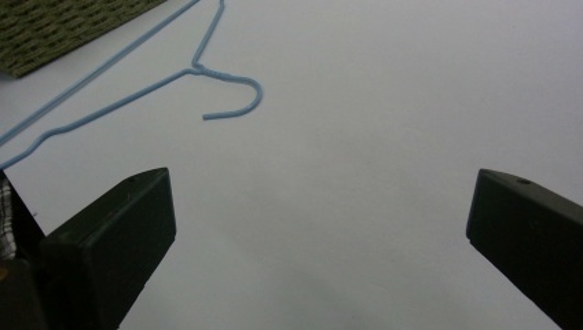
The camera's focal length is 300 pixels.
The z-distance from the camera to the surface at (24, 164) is 260 mm.
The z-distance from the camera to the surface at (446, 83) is 259 mm.
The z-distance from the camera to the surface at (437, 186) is 202 mm.
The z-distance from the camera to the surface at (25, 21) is 322 mm.
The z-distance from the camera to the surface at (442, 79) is 263 mm.
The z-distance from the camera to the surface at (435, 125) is 233 mm.
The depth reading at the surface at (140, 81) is 313 mm.
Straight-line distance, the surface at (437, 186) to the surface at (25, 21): 439 mm.
